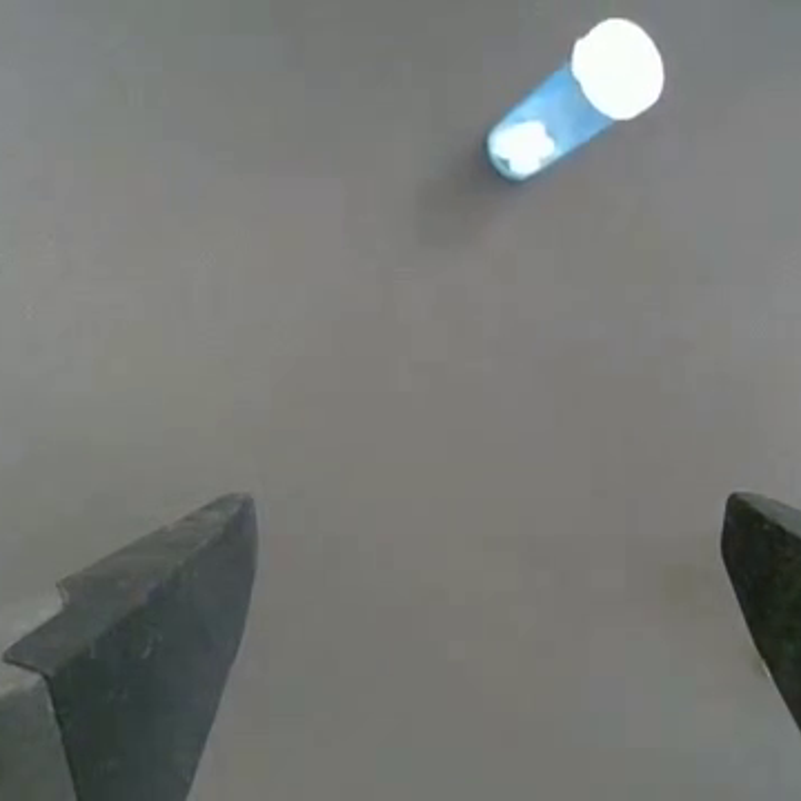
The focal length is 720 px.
Operator: What tool-frame translation puts the tip on the teal-blue bottle at <566, 101> (centimeters)?
Robot: right by 3.4, up by 6.8, forward by 13.6
